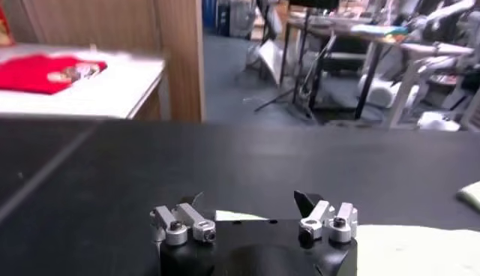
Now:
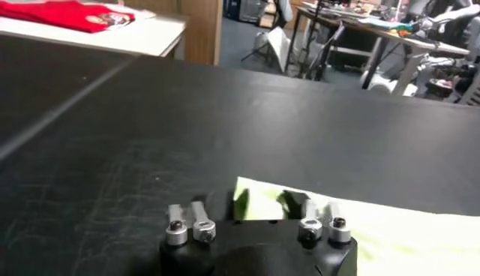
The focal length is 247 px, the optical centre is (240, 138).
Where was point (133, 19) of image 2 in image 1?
[104, 67]
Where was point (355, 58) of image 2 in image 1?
[350, 62]
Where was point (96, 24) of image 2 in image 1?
[58, 82]
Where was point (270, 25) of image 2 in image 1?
[261, 37]
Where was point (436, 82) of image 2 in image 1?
[437, 78]
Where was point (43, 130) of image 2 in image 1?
out of view
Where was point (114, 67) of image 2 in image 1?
[67, 145]
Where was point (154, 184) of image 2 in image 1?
out of view
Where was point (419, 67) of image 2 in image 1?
[420, 70]
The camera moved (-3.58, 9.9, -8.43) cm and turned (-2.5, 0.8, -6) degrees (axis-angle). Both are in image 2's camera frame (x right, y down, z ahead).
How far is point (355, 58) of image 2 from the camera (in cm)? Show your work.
Same point in image 1: (350, 62)
Lens distortion: small
With the camera's turn undone = (350, 62) rotated by (2.5, -0.8, 6) degrees = (355, 62)
Disparity in y = 62 - 58 = 4 px, too small to triangulate
Depth by eye ≈ 375.3 cm
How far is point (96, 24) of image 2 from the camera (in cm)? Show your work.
Same point in image 1: (58, 82)
Lens distortion: small
With the camera's turn undone = (58, 82) rotated by (2.5, -0.8, 6) degrees = (58, 50)
Disparity in x = 58 - 96 = -38 px
Pixels from centre = 58 - 240 = -182 px
Depth = (focal length × move right - pixels from centre × move ahead) / disparity = (247 × (-3.58) - (-182) × (-8.43)) / (-38) = (-884.26 - 1534.26) / (-38) = -2418.52 / (-38) = 63.6 cm
